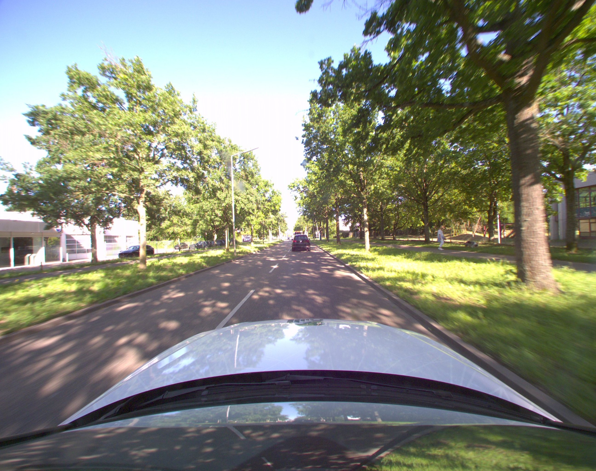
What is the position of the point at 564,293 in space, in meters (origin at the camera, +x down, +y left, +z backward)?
(1.06, -4.74, -4.03)

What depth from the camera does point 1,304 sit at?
18.0 feet

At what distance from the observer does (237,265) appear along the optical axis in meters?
12.7

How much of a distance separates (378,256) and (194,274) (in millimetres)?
10134

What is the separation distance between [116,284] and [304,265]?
7324mm

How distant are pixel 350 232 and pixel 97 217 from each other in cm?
6189

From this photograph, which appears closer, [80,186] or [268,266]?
[268,266]

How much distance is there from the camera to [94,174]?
33.0 feet

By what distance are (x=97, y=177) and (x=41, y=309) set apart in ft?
24.6

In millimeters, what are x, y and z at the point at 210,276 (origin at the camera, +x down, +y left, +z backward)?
(1743, 3822, -9344)

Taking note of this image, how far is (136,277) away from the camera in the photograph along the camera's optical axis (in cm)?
875

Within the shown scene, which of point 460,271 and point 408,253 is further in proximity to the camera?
point 408,253

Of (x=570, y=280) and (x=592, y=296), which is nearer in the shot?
(x=592, y=296)

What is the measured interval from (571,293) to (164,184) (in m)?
14.3

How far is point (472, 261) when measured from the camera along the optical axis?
358 inches

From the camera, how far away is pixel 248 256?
18757mm

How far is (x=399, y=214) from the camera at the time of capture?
38.5 meters

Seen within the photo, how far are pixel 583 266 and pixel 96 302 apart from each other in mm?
14298

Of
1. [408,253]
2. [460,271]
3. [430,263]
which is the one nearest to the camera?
[460,271]

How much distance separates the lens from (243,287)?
676 centimetres

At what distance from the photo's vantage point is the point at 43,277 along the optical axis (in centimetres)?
991

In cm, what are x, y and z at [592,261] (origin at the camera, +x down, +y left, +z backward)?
(94, -1012, -778)

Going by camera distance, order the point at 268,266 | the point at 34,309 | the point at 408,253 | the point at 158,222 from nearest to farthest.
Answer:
the point at 34,309 < the point at 268,266 < the point at 408,253 < the point at 158,222
